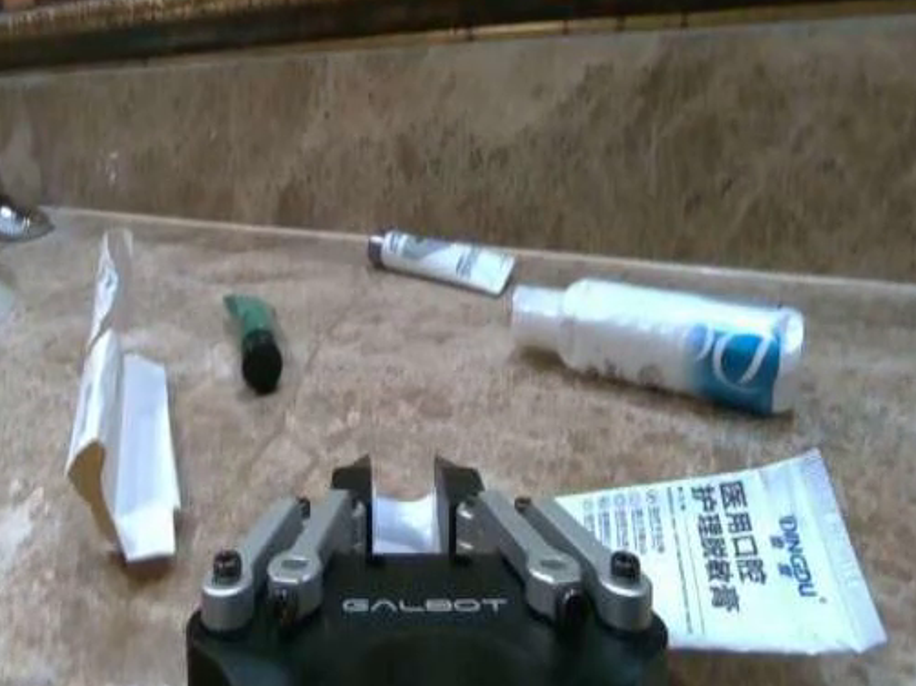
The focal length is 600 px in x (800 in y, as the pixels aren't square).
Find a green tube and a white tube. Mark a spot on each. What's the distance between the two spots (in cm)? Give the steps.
Green tube: at (252, 314), depth ≈ 37.2 cm
White tube: at (468, 265), depth ≈ 42.7 cm
Difference across the image ≈ 14.5 cm
Depth difference = 42.7 − 37.2 = 5.5 cm
Total distance = √(difference across the image² + depth difference²) = √(14.5² + 5.5²) = 15.5 cm
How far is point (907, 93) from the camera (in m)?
0.34
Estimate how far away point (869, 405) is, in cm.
27.7
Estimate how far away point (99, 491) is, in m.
0.24
